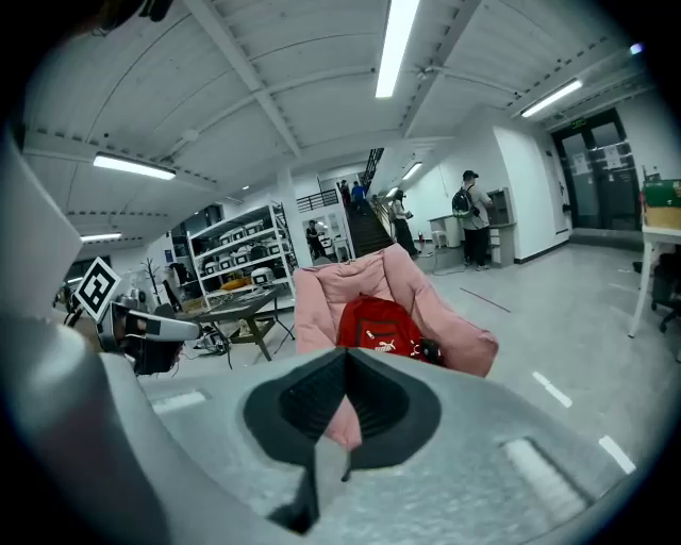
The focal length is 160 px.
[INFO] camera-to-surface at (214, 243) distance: 2.70 metres
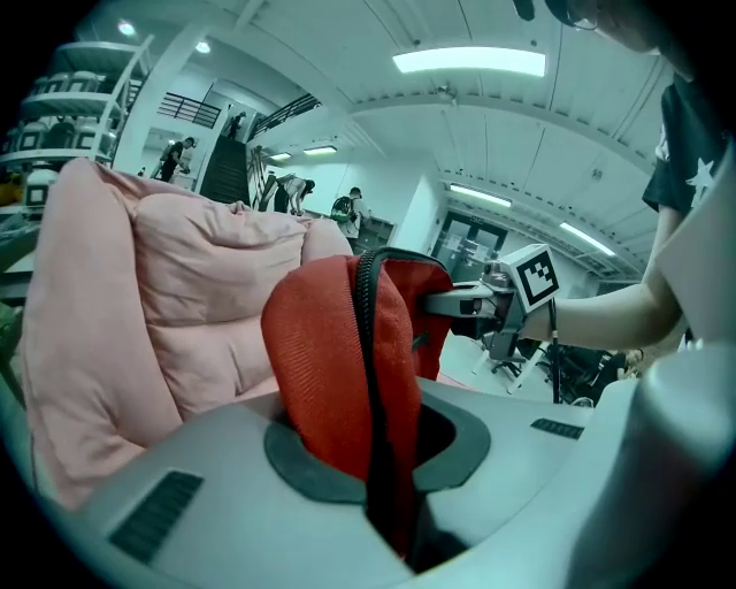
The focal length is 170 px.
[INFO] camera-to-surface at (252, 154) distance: 4.02 metres
